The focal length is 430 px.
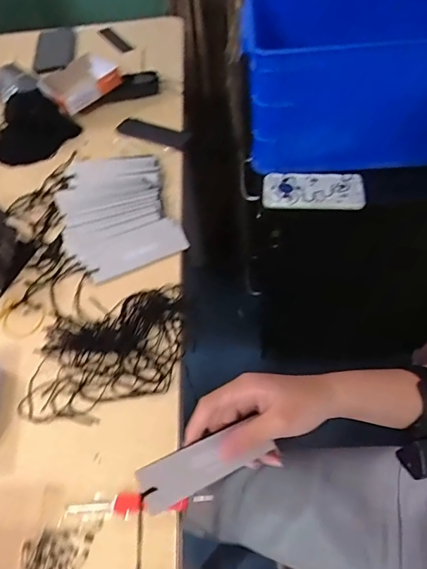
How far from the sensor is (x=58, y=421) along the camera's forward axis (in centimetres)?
43.0

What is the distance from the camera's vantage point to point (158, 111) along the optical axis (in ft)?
2.372

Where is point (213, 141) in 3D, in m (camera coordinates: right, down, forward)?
(0.001, -0.318, 0.959)

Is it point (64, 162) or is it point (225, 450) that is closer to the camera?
point (225, 450)

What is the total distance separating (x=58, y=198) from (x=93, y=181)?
0.178 feet

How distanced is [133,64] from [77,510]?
836 millimetres

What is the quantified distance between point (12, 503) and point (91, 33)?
0.909 metres

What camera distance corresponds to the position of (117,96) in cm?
73.6

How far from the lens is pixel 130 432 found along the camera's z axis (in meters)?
0.416

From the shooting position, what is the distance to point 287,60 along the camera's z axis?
61.8 centimetres

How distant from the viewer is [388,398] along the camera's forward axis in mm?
409

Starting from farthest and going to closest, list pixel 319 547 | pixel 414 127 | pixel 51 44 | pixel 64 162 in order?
pixel 51 44
pixel 414 127
pixel 64 162
pixel 319 547

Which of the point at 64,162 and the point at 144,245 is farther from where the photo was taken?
the point at 64,162

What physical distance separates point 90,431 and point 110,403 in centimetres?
3.2

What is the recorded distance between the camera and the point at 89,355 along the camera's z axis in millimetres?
465

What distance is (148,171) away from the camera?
0.623 m

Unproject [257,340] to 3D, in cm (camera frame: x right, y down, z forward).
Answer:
(12.1, 15.4, 118.9)

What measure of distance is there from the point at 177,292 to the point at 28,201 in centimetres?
28.1

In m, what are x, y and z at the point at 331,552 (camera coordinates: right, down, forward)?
(0.154, 0.349, 0.563)

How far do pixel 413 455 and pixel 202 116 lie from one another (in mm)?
783

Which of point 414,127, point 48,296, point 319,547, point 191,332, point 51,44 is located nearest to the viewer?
point 48,296

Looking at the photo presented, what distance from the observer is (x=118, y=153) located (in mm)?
698

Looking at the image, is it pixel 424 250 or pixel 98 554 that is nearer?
pixel 98 554
